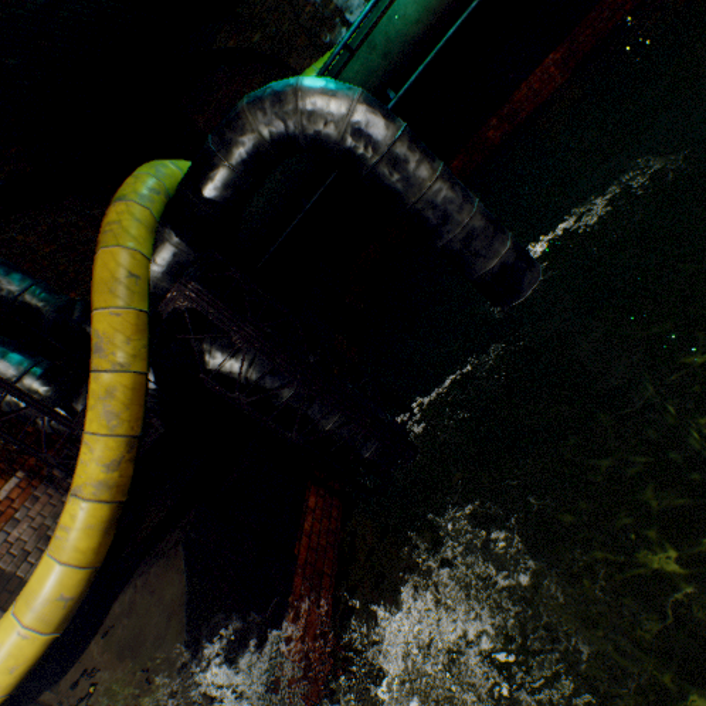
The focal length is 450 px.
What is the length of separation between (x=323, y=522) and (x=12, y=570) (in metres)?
3.07

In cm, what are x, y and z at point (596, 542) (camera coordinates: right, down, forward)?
(336, 261, 632)

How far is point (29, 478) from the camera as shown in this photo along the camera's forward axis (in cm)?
509

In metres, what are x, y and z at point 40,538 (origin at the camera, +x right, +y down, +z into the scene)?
(-3.29, 1.94, 4.79)

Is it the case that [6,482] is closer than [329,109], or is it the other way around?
[329,109]

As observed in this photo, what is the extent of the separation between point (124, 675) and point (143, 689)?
1.47ft

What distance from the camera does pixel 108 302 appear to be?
350cm

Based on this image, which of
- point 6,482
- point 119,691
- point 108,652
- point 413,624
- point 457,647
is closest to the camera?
point 457,647

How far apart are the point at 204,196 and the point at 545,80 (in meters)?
7.26

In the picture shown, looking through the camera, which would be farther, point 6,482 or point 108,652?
point 6,482

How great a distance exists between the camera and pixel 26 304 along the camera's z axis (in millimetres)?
5091

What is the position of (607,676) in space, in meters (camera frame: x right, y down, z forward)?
(2.85, 3.63, 5.14)

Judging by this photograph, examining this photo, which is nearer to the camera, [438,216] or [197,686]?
[197,686]

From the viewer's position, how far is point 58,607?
3283mm

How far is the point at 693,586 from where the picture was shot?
5350 mm

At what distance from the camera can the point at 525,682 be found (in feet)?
16.8

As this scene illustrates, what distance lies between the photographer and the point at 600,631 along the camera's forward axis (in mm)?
5514

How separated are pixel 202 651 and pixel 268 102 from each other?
4.22 m

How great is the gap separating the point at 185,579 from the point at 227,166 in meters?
3.43

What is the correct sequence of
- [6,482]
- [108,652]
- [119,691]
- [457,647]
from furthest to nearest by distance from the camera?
[6,482] → [108,652] → [119,691] → [457,647]

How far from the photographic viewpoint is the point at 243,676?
3.00 m

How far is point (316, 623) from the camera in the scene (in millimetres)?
3751

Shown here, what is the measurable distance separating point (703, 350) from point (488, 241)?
5.42 meters
